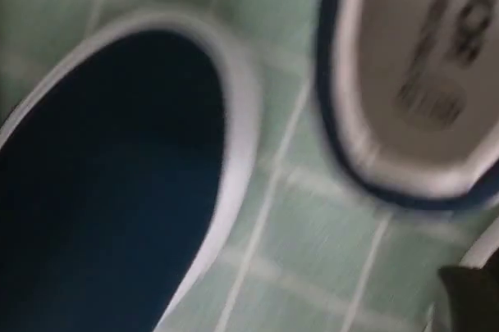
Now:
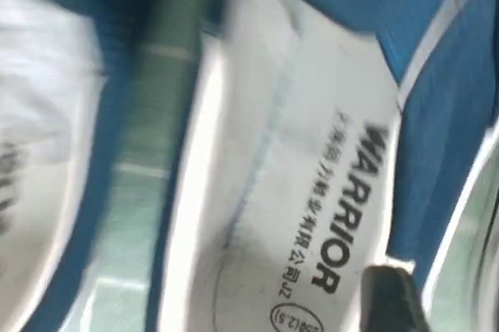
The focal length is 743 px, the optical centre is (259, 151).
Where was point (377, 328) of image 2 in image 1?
on the gripper
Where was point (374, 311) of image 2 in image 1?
on the gripper
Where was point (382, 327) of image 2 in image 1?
on the gripper
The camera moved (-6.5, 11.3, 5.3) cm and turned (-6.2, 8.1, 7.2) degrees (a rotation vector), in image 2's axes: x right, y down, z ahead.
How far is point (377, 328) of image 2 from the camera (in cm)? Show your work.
In image 1: it moves with the camera, so can't triangulate
Depth by eye ≈ 9.2 cm
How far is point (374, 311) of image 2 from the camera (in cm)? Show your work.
In image 1: it moves with the camera, so can't triangulate
Depth by eye ≈ 9.7 cm
